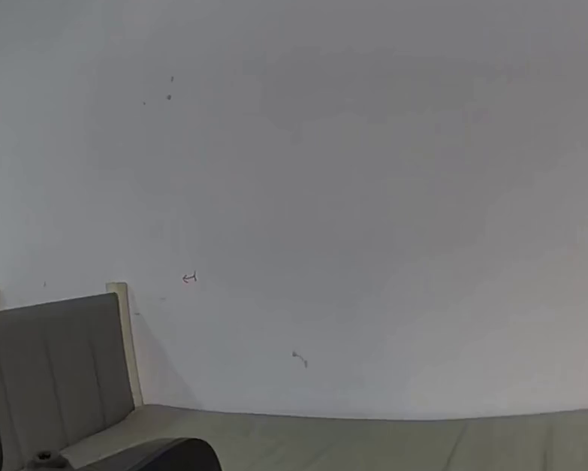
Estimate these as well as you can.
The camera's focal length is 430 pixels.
viewer distance to the spot at pixel (393, 393): 1041 millimeters
est. distance the spot at pixel (408, 205) to the spot at pixel (514, 446): 628 millimeters
range to the spot at pixel (112, 278): 1389 millimeters
nearer of the spot at pixel (514, 446) and the spot at pixel (209, 128): The spot at pixel (514, 446)
less depth (the spot at pixel (559, 85) vs the spot at pixel (128, 206)): The spot at pixel (559, 85)
